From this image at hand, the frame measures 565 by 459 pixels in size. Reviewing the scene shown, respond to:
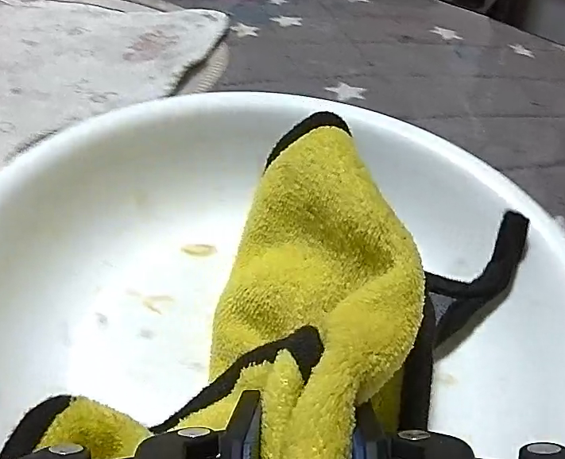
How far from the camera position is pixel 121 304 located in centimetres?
20.9

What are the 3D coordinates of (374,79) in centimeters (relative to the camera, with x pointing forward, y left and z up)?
(37.3, -5.9, 9.7)

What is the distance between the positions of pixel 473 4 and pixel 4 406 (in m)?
1.83

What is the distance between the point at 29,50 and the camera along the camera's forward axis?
0.38 m

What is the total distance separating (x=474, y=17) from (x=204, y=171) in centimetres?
36.0

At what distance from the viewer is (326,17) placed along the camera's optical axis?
17.70 inches

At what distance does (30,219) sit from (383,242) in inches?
5.16

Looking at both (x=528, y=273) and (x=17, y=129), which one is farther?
(x=17, y=129)

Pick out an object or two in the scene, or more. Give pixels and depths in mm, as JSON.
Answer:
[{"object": "cloth", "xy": [316, 282], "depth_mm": 161}]

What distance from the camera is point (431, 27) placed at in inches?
18.16

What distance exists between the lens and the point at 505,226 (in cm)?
21.3

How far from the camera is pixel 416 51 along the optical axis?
0.42 meters

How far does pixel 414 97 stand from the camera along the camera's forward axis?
0.36 meters

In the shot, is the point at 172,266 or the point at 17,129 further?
the point at 17,129

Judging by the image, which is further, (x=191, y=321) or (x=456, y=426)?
(x=191, y=321)

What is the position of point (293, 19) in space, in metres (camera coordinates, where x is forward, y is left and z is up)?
(0.440, -0.007, 0.162)

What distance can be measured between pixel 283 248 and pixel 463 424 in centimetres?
8.0

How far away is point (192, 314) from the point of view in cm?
20.9
